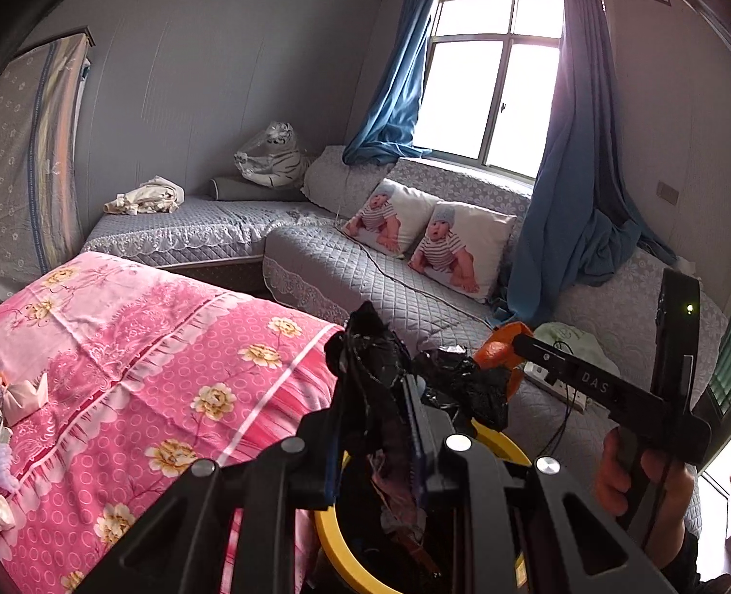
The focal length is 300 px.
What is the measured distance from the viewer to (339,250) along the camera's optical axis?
1226 millimetres

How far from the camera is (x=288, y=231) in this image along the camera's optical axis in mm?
1338

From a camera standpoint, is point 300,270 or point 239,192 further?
point 239,192

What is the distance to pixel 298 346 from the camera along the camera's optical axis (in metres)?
0.389

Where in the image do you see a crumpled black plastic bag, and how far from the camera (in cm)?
[374,358], 11.0 cm

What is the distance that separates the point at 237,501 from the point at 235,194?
6.934 feet

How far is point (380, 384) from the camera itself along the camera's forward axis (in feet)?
0.335

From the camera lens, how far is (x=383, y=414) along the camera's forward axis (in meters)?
0.099

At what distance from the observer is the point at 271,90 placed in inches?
73.18

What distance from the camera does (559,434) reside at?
50.2cm

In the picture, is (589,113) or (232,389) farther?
(589,113)

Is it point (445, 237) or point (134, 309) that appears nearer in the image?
point (134, 309)

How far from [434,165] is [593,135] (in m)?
0.899

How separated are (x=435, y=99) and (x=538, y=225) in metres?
1.492

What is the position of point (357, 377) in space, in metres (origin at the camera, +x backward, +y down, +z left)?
(-0.104, 0.029, 0.003)

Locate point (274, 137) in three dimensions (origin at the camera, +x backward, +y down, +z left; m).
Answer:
(-1.807, -1.124, 0.643)

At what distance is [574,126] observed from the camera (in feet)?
2.983

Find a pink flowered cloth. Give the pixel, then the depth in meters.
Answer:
(132, 353), 0.296 meters

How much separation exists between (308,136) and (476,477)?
2674 mm

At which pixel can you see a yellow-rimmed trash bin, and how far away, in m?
(339, 552), 0.184 m
